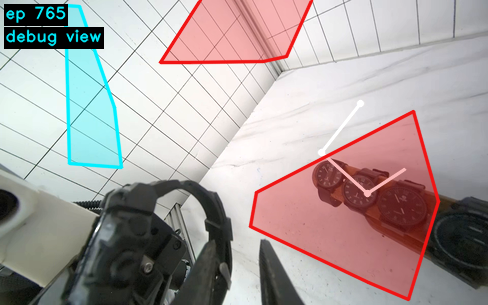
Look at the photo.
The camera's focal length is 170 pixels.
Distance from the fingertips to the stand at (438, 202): 22 centimeters.
